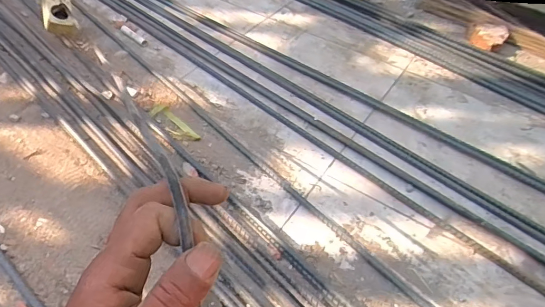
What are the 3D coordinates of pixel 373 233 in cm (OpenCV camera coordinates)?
(16.5, 13.2, 66.2)

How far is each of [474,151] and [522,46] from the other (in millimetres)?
487

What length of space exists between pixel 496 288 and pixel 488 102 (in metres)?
0.474

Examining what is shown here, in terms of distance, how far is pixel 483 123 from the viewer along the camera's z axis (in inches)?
34.33

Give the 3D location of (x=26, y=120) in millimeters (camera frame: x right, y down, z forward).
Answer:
(-487, -66, 801)

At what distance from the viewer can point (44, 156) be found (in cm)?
74.4

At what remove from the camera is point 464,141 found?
0.821 m

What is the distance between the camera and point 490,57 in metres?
1.022

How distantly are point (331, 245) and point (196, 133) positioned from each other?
1.121 feet

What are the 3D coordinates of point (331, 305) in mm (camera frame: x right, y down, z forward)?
(84, 215, 571)

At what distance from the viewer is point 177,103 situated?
2.815 feet

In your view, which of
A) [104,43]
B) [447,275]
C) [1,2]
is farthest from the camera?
[1,2]

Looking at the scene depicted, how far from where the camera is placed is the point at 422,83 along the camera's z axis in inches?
37.73

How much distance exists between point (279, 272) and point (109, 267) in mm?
425

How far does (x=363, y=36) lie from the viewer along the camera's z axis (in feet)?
3.553

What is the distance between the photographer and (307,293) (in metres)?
0.573

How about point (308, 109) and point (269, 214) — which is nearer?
point (269, 214)

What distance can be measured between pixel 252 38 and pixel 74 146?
51.8 centimetres

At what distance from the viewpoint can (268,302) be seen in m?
0.577

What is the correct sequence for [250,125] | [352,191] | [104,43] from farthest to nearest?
[104,43], [250,125], [352,191]

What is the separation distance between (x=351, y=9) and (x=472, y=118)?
49.7 cm

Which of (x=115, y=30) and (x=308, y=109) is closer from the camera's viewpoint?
(x=308, y=109)

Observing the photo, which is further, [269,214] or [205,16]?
[205,16]
